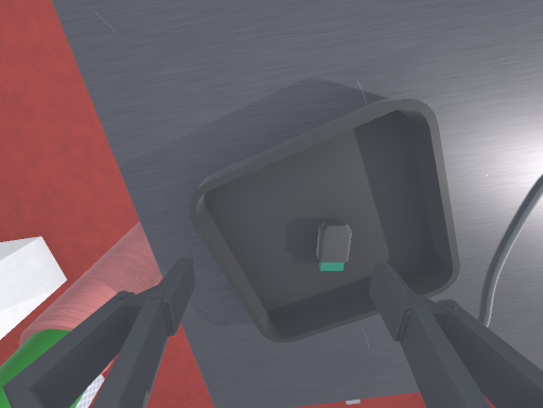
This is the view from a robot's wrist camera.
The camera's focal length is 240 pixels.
Does the tray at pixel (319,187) appear on the left or right relative to the tool tip? Right!
how far sideways is point (357,187) from the tool tip Estimate: 6.6cm right.
How far is the plug from the end effector fingertips? Estimated at 8.4cm.
Relative to the claw's center line in the wrist camera, how far up or down is the tray? Nudge it 2.7cm up.
lateral/vertical alignment correction for point (397,30) You'd go 7.9cm right and 14.0cm up.
